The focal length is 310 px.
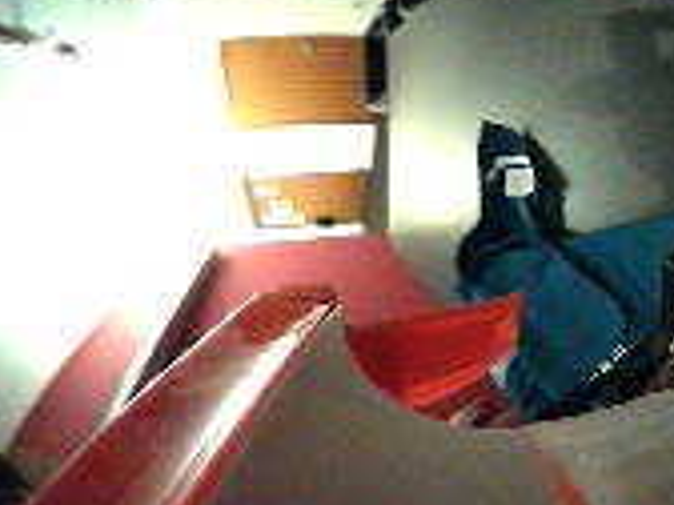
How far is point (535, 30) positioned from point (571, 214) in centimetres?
21.2

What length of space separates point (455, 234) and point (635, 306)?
1.213 feet

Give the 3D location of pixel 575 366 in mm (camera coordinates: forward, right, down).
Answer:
(259, 240, 128)

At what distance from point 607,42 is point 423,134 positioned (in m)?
0.476

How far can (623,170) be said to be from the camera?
0.190m

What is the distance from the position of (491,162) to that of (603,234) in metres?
0.183

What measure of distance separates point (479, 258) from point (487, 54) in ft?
0.952

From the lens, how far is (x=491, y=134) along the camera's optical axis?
340mm

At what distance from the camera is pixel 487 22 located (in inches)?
12.60

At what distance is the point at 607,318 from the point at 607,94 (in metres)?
0.207

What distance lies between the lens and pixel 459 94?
1.466 ft

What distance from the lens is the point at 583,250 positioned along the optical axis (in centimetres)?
24.7

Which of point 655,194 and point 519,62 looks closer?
point 655,194

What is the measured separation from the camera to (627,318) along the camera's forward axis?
199 millimetres

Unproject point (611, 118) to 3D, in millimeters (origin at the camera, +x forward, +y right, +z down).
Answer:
(188, 236, -110)

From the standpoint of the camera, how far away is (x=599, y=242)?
0.225 meters

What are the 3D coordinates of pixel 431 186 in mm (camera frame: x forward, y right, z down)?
(630, 200, -139)

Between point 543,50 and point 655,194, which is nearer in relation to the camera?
point 655,194

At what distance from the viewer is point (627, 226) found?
19.1 centimetres

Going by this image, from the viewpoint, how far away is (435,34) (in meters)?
0.477
